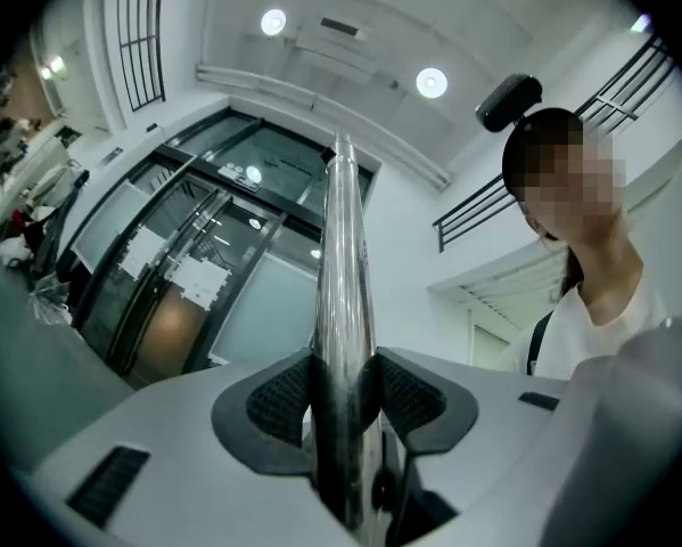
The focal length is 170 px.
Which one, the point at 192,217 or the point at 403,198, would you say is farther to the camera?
the point at 403,198

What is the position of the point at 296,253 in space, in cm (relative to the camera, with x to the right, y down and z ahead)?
(-53.6, -23.9, 203.2)

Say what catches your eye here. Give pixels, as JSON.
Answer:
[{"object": "high white ceiling", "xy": [214, 23]}]

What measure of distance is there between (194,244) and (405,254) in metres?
2.528

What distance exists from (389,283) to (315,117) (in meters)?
3.414

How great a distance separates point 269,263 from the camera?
183.1 centimetres

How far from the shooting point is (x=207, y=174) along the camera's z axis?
5.779 feet

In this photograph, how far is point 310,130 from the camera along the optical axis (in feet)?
8.765

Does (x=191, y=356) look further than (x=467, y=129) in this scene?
No

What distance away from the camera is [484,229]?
1.721 meters

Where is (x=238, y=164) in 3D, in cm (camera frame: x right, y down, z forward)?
(-162.1, -169.2, 218.5)

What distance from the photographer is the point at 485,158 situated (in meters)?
2.088

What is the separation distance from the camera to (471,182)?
2237 millimetres

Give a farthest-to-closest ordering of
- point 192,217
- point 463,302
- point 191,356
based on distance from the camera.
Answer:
point 463,302, point 192,217, point 191,356

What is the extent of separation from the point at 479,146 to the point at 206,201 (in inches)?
183.47

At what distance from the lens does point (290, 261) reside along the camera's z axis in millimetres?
1970

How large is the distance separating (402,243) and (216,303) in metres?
2.279

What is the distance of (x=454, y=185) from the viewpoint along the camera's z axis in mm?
2671
